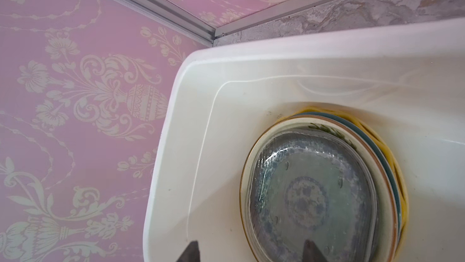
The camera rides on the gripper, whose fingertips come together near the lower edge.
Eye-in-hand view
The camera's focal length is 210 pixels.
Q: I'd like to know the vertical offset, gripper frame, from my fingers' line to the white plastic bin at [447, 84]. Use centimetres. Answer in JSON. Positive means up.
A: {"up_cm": 6.1}
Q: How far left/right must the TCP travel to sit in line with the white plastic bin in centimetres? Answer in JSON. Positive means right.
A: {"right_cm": 9.1}
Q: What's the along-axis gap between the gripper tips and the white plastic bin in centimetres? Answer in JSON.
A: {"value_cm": 3.3}
